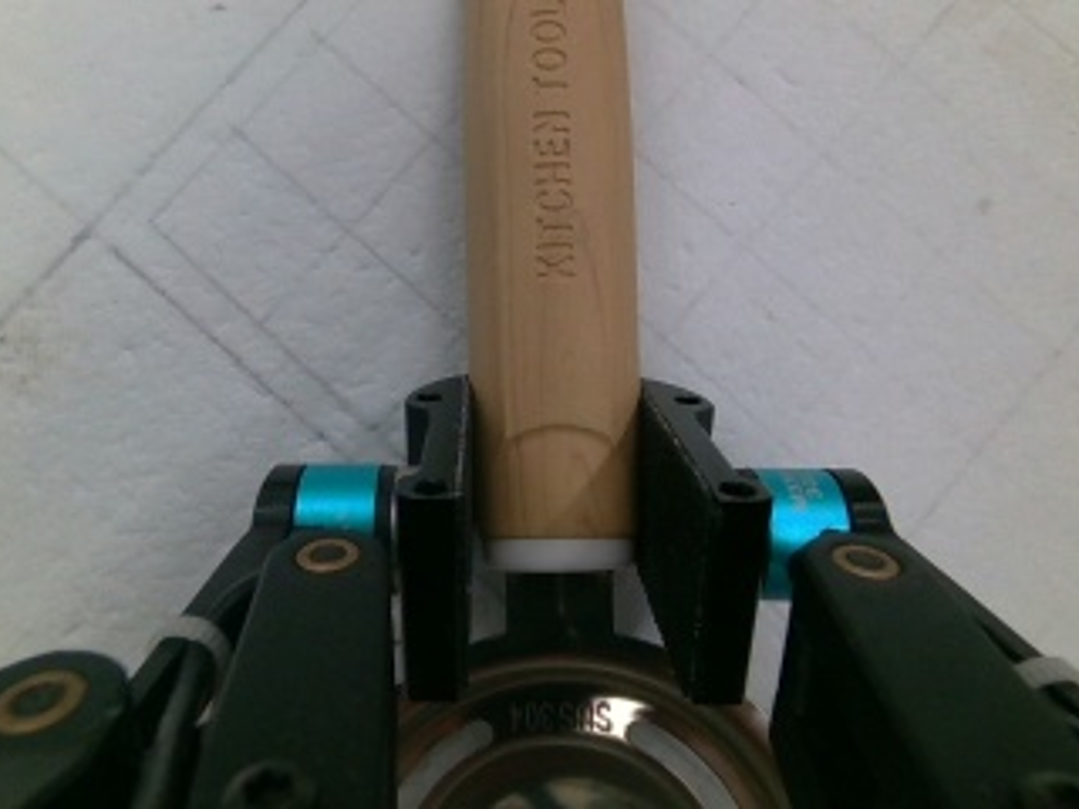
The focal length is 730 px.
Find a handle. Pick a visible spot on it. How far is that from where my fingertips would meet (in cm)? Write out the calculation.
Where the fingertips would meet: pixel (545, 453), depth: about 11.4 cm
Handle: pixel (554, 362), depth: about 8.4 cm
Forward = object depth - fingertip depth = 8.4 - 11.4 = -3.0 cm
Right of the fingertips: about -0.1 cm
Down from the fingertips: about -1.2 cm
Distance = sqrt(forward^2 + right^2 + down^2) = sqrt((-3.0)^2 + (-0.1)^2 + (-1.2)^2) = 3.2 cm
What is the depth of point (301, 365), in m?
0.111
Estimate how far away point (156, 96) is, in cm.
11.4
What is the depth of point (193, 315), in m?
0.111
